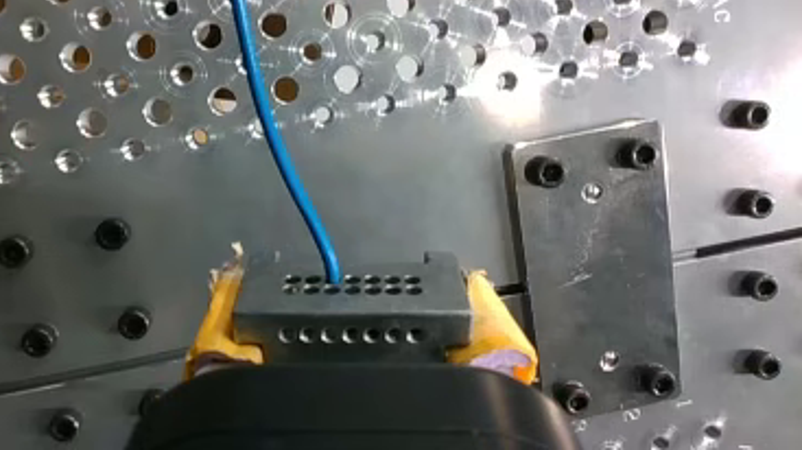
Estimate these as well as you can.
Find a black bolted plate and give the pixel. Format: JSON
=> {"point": [588, 254]}
